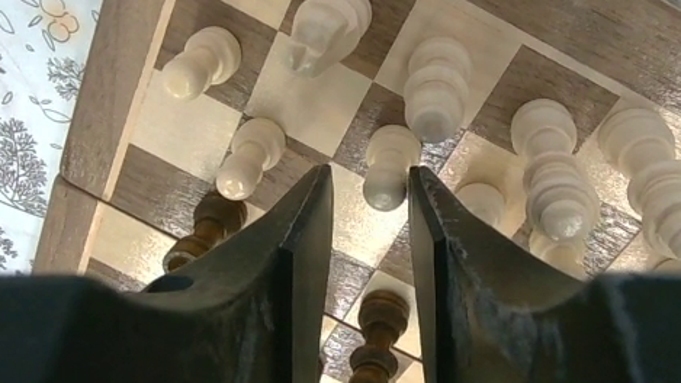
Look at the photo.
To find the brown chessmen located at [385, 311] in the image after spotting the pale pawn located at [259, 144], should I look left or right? right
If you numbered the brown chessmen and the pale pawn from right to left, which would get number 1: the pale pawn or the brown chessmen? the brown chessmen
